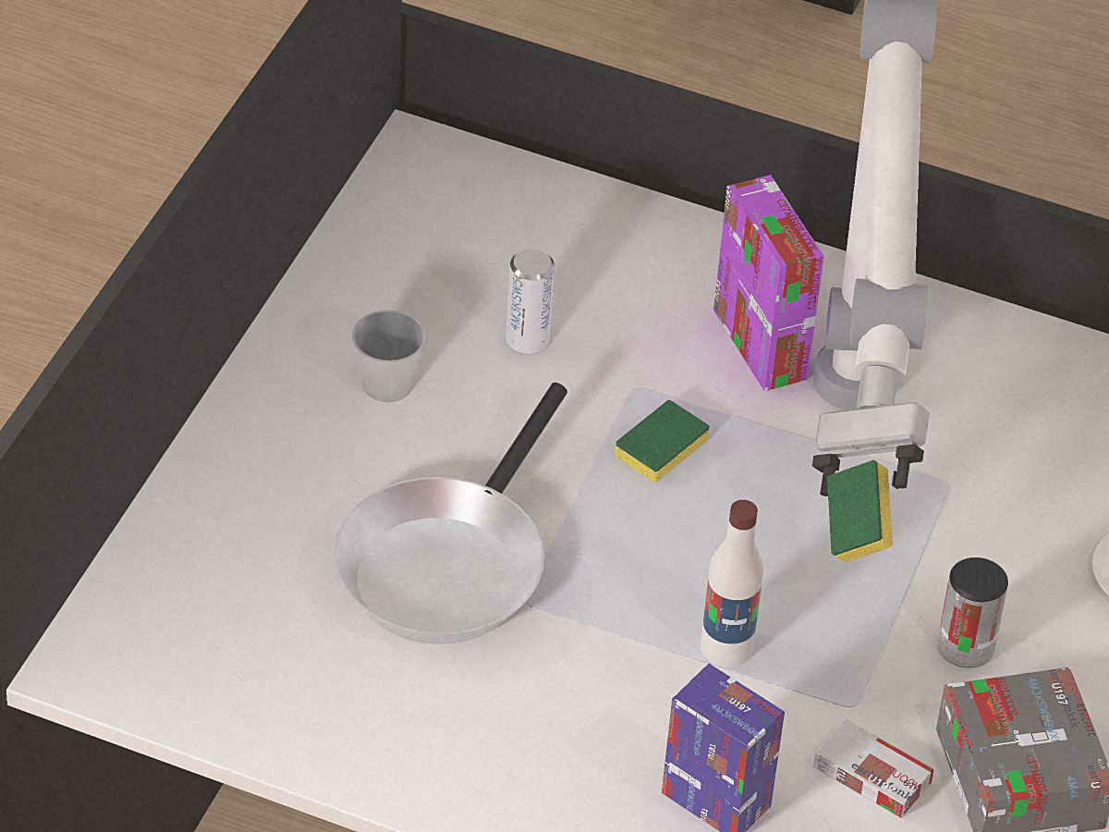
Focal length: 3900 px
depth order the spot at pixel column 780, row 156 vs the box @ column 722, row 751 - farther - The spot at pixel column 780, row 156.
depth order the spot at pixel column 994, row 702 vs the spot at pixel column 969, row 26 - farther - The spot at pixel column 969, row 26.
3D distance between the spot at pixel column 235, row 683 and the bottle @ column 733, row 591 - 0.57 meters.
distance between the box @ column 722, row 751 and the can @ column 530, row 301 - 0.74 meters.
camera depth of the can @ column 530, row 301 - 4.67 meters.
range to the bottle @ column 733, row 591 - 4.31 meters.
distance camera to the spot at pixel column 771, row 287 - 4.60 meters.
